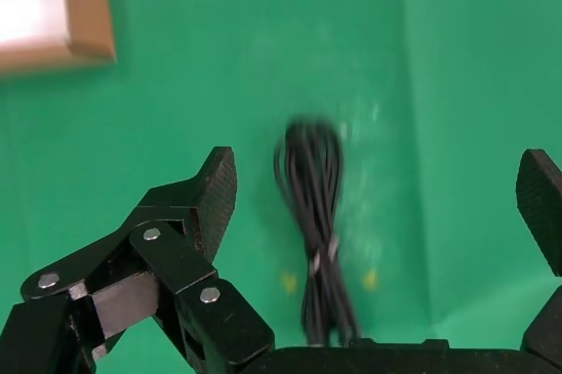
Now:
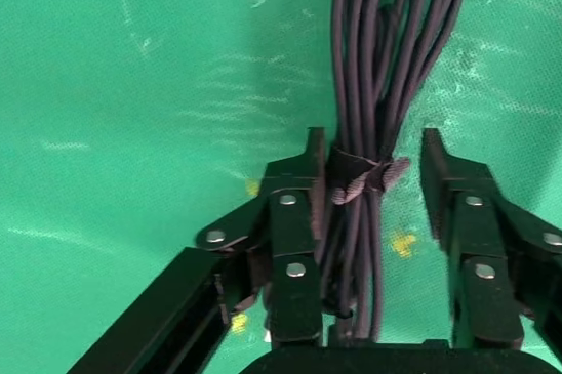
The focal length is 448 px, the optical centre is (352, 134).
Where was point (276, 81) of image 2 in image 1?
[274, 225]
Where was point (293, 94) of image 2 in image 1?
[284, 229]
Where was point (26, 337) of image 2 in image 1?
out of view
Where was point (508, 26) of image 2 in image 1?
[372, 157]
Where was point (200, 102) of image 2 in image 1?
[242, 249]
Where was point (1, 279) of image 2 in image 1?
out of view
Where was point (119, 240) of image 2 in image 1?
hidden
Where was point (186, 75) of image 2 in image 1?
[231, 238]
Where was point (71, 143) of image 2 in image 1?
hidden
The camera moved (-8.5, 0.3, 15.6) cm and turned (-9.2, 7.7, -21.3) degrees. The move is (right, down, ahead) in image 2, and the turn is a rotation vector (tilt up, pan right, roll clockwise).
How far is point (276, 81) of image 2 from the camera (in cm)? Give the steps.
In image 1: (274, 225)
Lens distortion: small
With the camera's turn undone = (274, 225) rotated by (9.2, -7.7, 21.3) degrees = (197, 109)
Parallax in x = 197 − 276 = -79 px
Pixels from centre = 197 − 352 = -155 px
Depth = (focal length × move right − pixels from centre × move ahead) / parallax = (448 × (-8.5) − (-155) × 15.6) / (-79) = (-3808 − (-2418)) / (-79) = -1390 / (-79) = 17.6 cm
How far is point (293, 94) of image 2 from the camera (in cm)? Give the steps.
In image 1: (284, 229)
Lens distortion: small
With the camera's turn undone = (284, 229) rotated by (9.2, -7.7, 21.3) degrees = (206, 116)
Parallax in x = 206 − 293 = -87 px
Pixels from centre = 206 − 352 = -146 px
Depth = (focal length × move right − pixels from centre × move ahead) / parallax = (448 × (-8.5) − (-146) × 15.6) / (-87) = (-3808 − (-2277.6)) / (-87) = -1530.4 / (-87) = 17.6 cm
